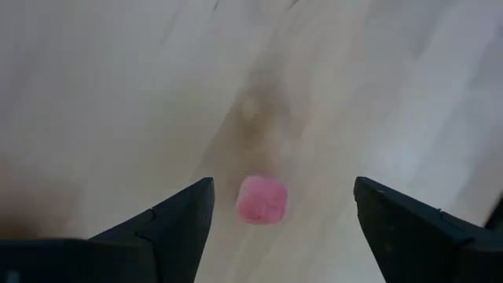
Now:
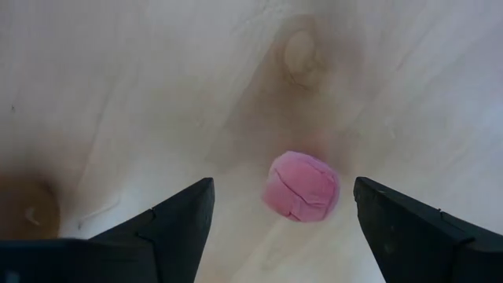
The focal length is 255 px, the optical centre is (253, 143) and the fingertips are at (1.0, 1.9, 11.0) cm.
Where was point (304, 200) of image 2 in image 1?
[268, 206]
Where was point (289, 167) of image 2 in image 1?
[256, 184]
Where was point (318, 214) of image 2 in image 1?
[278, 214]
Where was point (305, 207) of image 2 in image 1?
[269, 211]
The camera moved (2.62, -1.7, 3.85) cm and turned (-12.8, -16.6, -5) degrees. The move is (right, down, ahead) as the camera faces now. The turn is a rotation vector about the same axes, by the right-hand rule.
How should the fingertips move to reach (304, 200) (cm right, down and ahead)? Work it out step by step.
Same point in image 1: (268, 206)
Lens distortion: small
With the camera's turn undone = (268, 206) rotated by (12.8, 16.6, 5) degrees = (341, 154)
Parallax in y = 154 - 200 = -46 px
Pixels from centre = 154 - 143 = 11 px
Depth = (focal length * move down - pixels from centre * move ahead) / parallax = (255 * (-1.7) - 11 * 3.85) / (-46) = (-433.5 - 42.35) / (-46) = -475.85 / (-46) = 10.3 cm
Right of the camera = (x - centre x) * depth / focal length = (304 - 253) * 10.3 / 255 = 2.1 cm
Down from the camera = (y - centre y) * depth / focal length = (200 - 143) * 10.3 / 255 = 2.3 cm
From the fingertips = (right, down, depth) - fingertips = (2.1, 2.3, 10.3) - (1.0, 1.9, 11.0) = (1.1, 0.4, -0.7) cm
Between the fingers? yes
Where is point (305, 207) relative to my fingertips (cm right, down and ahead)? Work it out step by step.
Same point in image 1: (269, 211)
Lens distortion: small
With the camera's turn undone = (269, 211) rotated by (12.8, 16.6, 5) degrees = (341, 159)
Parallax in y = 159 - 207 = -48 px
Pixels from centre = 159 - 143 = 16 px
Depth = (focal length * move down - pixels from centre * move ahead) / parallax = (255 * (-1.7) - 16 * 3.85) / (-48) = (-433.5 - 61.6) / (-48) = -495.1 / (-48) = 10.3 cm
Right of the camera = (x - centre x) * depth / focal length = (305 - 253) * 10.3 / 255 = 2.1 cm
Down from the camera = (y - centre y) * depth / focal length = (207 - 143) * 10.3 / 255 = 2.6 cm
From the fingertips = (right, down, depth) - fingertips = (2.1, 2.6, 10.3) - (1.0, 1.9, 11.0) = (1.1, 0.7, -0.7) cm
Between the fingers? yes
